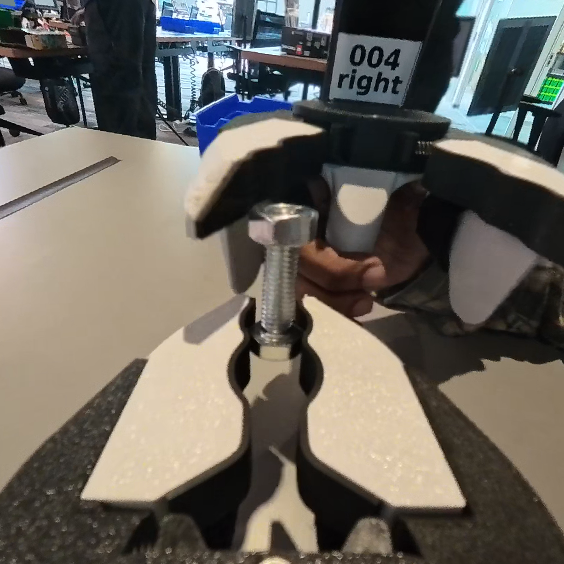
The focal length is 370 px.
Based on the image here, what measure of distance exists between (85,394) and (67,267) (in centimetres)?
16.5

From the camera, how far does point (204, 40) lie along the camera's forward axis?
3.79 m

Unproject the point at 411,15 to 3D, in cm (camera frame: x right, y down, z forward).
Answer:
(5.7, -11.3, 17.9)

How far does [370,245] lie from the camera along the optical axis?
184 mm

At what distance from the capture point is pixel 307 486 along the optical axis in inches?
2.73

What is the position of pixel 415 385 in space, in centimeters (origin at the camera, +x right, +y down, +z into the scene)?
(3.2, 2.5, 8.6)

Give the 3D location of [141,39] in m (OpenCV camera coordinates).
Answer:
(-0.613, -1.027, 1.764)

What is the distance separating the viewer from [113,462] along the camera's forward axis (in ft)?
0.21

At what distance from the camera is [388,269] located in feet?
0.74

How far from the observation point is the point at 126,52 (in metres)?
1.75

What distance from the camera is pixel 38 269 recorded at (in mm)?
346

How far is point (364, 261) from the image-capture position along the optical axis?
0.589 feet

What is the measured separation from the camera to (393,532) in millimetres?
58
